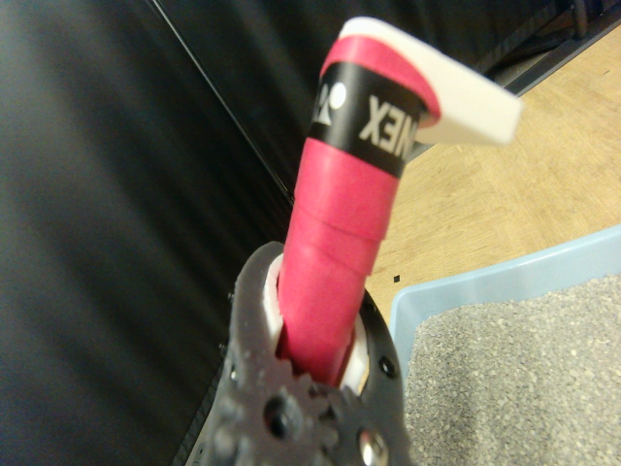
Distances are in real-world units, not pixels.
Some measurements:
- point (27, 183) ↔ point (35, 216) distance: 44 millimetres.
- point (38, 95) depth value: 390 millimetres.
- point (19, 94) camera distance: 383 millimetres.
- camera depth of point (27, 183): 386 millimetres.
